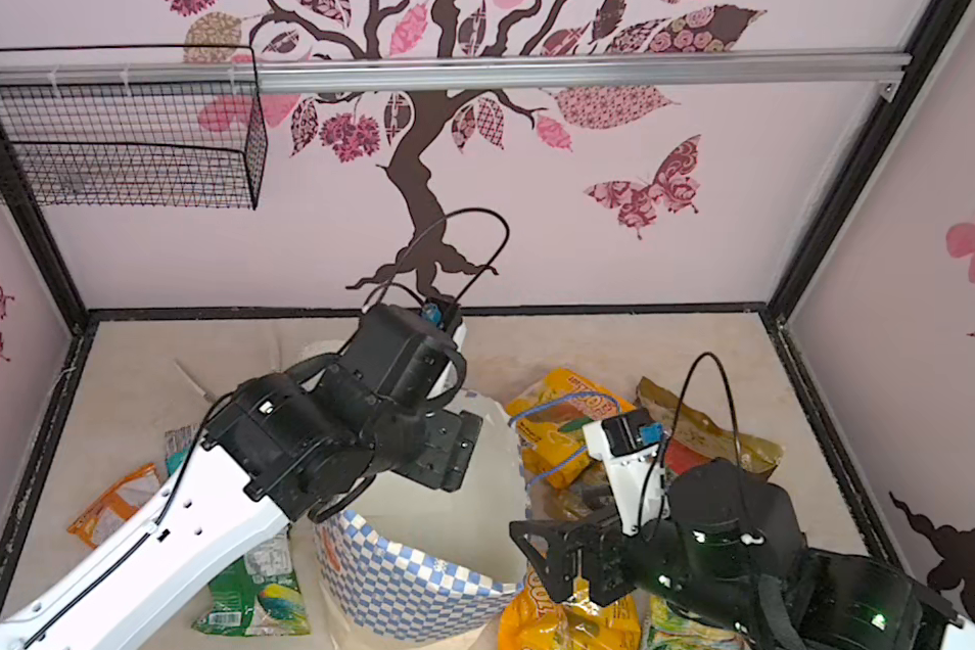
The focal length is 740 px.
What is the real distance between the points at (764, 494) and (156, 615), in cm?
38.0
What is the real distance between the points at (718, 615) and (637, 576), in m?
0.067
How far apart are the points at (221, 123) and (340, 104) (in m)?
0.161
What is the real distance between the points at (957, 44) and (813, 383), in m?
0.514
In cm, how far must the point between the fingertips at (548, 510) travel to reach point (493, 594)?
9.6
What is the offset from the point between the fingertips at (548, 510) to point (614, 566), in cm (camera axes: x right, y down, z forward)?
3.3, 2.7, -9.3
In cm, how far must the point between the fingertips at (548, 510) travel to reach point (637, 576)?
11.8
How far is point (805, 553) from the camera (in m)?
0.495
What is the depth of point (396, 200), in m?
1.129
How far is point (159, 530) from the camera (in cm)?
43.0
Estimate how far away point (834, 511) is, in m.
1.009
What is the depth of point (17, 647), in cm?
40.9
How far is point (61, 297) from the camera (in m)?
1.207
